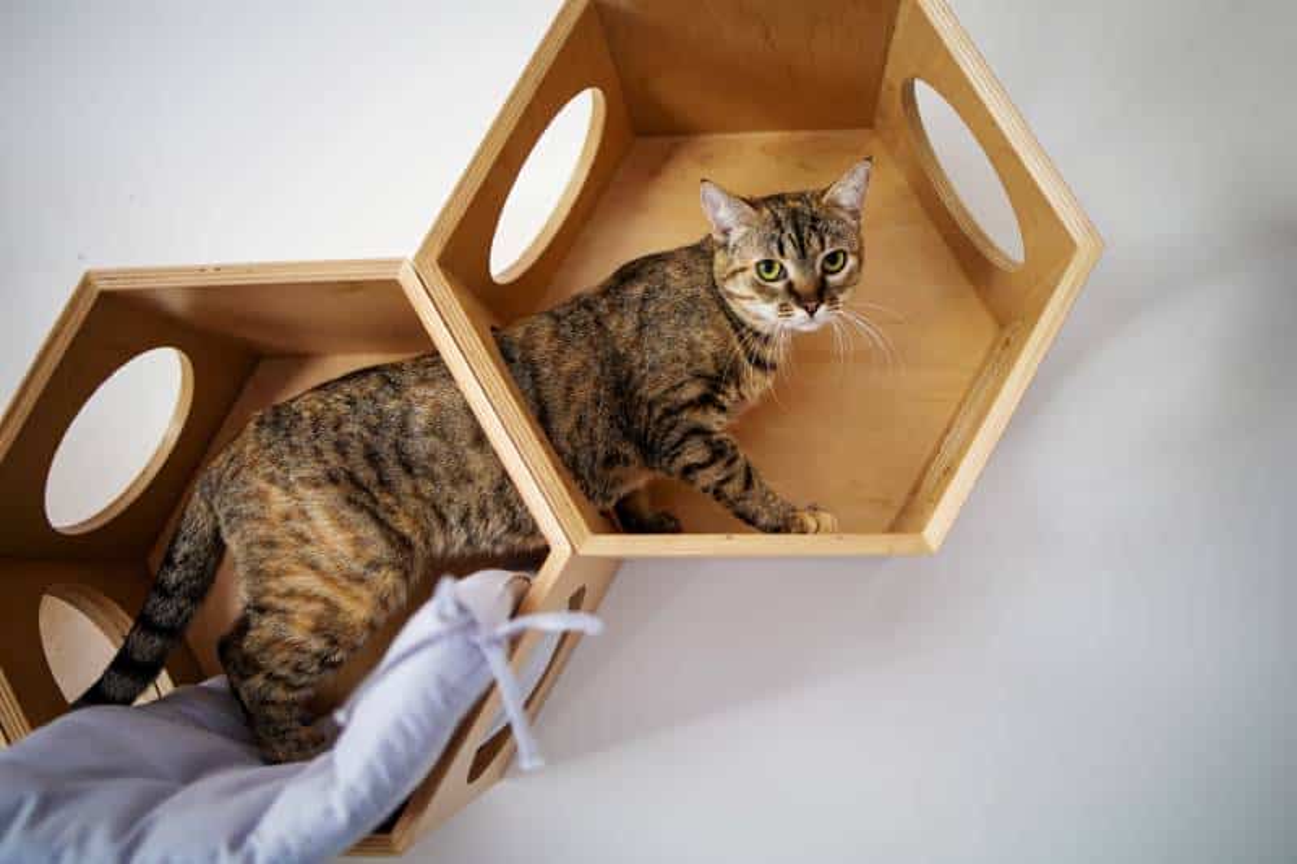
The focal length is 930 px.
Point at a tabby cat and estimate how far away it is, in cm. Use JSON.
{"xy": [448, 483], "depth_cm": 63.1}
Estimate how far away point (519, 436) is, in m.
0.541
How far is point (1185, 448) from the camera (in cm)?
70.2
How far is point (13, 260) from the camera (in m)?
0.842
